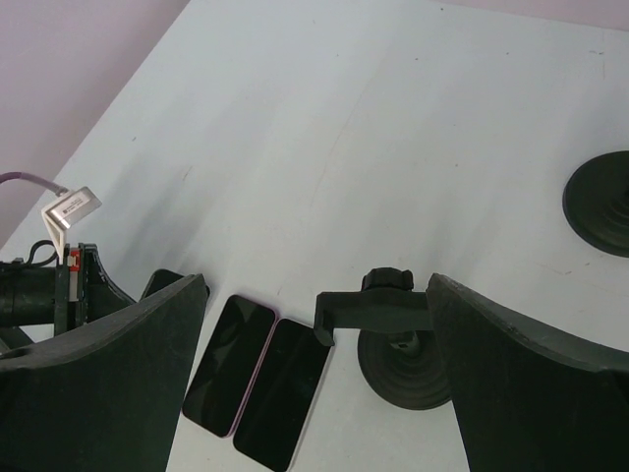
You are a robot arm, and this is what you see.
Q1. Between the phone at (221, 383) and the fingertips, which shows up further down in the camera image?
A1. the phone at (221, 383)

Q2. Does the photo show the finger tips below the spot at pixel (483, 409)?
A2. no

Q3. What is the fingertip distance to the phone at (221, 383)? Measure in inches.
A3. 13.1 inches

